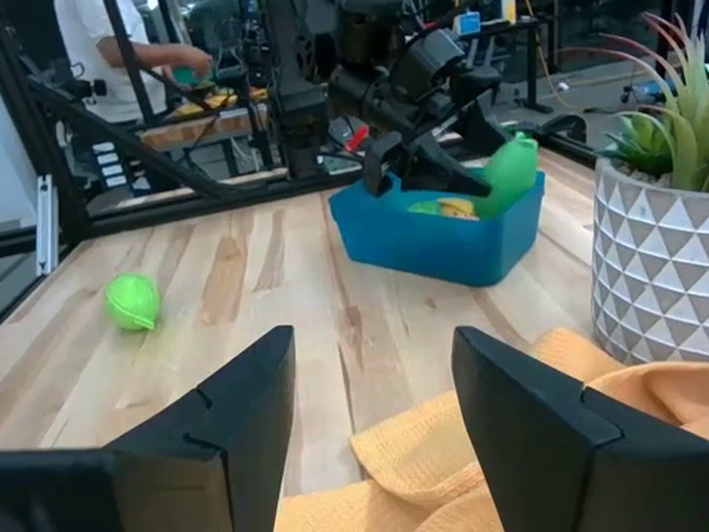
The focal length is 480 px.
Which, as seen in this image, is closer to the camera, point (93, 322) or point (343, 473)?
point (343, 473)

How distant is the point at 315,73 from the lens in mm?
510

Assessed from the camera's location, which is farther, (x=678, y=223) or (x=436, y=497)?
(x=678, y=223)

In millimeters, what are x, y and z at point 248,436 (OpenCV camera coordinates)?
(-15, 24, 67)

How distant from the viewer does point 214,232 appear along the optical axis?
0.659m

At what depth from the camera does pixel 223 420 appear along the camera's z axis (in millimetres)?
65

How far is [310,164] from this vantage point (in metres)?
0.736

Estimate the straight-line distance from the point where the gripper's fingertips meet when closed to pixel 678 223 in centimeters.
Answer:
20.6

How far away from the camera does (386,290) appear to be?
447mm

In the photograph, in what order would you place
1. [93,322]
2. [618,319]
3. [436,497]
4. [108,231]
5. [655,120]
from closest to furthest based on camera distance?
1. [436,497]
2. [655,120]
3. [618,319]
4. [93,322]
5. [108,231]

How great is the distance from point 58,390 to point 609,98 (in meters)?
4.889

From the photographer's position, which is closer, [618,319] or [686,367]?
[686,367]

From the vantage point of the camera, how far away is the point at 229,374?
0.080m

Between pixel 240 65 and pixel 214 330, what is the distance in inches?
53.62

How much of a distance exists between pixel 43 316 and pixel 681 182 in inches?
22.96

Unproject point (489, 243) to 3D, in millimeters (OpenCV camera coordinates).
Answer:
(110, -19, 396)

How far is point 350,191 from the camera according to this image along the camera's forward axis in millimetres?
504

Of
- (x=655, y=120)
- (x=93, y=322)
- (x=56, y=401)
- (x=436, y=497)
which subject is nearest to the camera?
(x=436, y=497)

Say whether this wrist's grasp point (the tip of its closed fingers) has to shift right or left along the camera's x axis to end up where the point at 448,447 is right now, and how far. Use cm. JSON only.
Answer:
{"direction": "right", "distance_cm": 4.4}

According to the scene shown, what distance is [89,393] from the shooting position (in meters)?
0.378

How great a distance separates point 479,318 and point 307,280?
0.183m

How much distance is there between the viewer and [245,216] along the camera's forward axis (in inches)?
27.65

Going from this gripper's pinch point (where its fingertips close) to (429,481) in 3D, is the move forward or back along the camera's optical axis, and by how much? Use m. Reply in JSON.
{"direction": "forward", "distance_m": 0.131}

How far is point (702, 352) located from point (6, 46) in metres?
0.802

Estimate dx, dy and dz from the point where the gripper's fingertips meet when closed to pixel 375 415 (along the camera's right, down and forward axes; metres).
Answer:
(0.006, 0.078, 0.201)

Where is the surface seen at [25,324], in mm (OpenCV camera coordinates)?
(-357, 63, 506)

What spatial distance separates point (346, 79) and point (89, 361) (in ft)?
1.174
